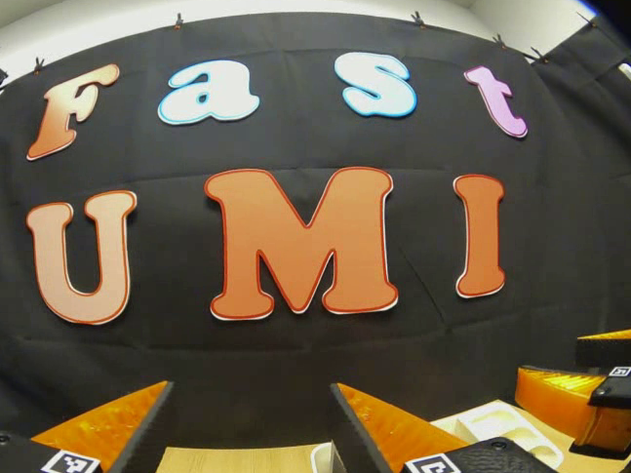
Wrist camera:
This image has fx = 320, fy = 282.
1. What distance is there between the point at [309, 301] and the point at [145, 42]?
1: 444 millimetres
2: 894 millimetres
2
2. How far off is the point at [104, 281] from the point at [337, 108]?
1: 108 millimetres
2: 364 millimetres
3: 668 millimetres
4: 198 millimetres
3
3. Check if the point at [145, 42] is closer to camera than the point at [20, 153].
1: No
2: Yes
1
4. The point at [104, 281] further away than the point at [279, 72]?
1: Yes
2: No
2
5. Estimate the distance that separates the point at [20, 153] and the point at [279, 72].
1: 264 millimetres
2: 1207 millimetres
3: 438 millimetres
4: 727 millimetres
4
